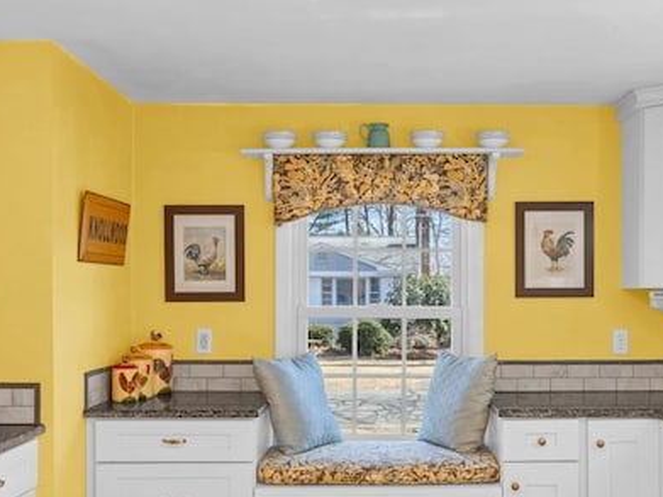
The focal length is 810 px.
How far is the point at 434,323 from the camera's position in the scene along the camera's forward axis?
12.8 ft

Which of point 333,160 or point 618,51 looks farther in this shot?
point 333,160

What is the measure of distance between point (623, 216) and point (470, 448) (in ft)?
4.24

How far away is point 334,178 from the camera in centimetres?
378

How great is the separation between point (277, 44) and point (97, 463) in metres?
1.76

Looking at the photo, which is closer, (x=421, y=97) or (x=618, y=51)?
(x=618, y=51)

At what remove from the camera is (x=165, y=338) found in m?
3.87

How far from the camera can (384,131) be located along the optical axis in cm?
373

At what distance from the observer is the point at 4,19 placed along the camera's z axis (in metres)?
2.78

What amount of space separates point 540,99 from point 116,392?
7.43 ft

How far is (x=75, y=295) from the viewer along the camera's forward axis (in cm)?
316

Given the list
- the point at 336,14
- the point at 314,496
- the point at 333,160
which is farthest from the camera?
the point at 333,160

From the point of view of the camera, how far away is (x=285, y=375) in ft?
11.3

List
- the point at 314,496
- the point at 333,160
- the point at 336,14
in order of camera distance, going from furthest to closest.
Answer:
the point at 333,160 → the point at 314,496 → the point at 336,14

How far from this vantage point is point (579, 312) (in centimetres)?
377

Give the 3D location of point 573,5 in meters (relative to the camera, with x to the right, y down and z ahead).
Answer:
(0.76, -0.76, 2.54)

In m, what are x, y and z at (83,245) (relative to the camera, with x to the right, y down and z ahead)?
(-0.95, -0.01, 3.23)

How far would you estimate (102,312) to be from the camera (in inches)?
136

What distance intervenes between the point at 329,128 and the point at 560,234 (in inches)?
47.2

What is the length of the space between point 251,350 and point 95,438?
34.2 inches

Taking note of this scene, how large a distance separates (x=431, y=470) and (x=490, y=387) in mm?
461

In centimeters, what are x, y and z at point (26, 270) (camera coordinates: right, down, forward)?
(-107, 8, 296)
